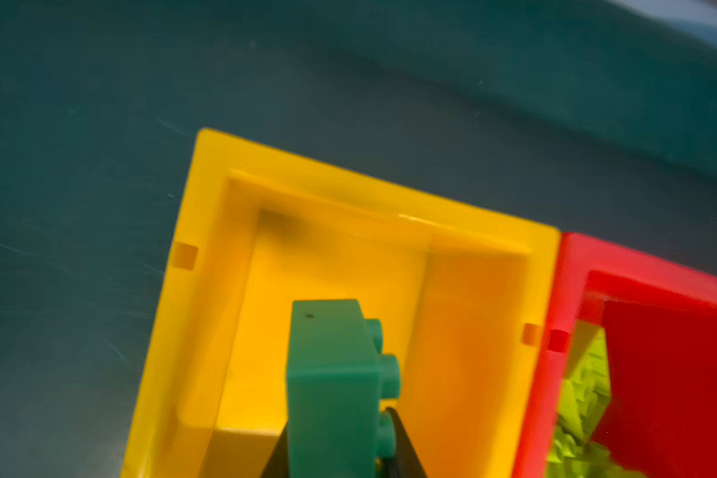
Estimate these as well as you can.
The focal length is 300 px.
Operator: how far to strafe and how far to raise or lower to aim at the red bin at pixel (x=683, y=427)
Robot: 6.4 in to the right / 1.7 in down
Operator: how far to strafe and how far to raise or lower to aim at the yellow bin at pixel (x=290, y=227)
Robot: 0.9 in to the left / 0.9 in up
Operator: Determine the axial distance between the fingertips and the red bin at pixel (x=683, y=427).
Robot: around 0.9 in
Operator: gripper pushed 6.8 in where it points... still short of the yellow bin at pixel (x=290, y=227)?
Robot: no
